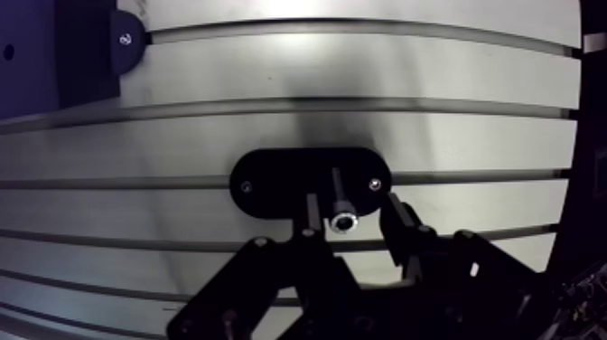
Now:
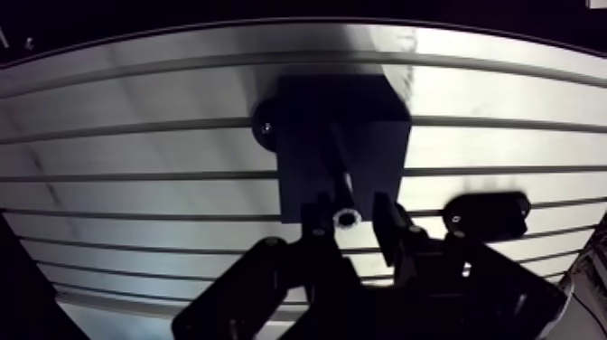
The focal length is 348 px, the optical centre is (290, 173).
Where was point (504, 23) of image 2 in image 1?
out of view
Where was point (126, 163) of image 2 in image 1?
out of view
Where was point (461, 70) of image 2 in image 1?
out of view
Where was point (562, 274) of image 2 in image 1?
hidden
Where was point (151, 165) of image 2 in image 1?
out of view
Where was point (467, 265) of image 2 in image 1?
on the gripper
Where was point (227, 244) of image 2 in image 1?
[21, 223]
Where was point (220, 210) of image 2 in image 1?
[9, 174]
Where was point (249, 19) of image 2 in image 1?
out of view
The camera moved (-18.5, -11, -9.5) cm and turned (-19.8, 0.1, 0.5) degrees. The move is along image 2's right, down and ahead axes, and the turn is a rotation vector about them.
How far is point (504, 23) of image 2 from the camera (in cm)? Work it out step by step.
Match in image 1: out of view, so can't triangulate
Depth by eye ≈ 21.0 cm
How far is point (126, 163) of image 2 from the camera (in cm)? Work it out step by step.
Match in image 1: out of view, so can't triangulate
Depth by eye ≈ 28.3 cm
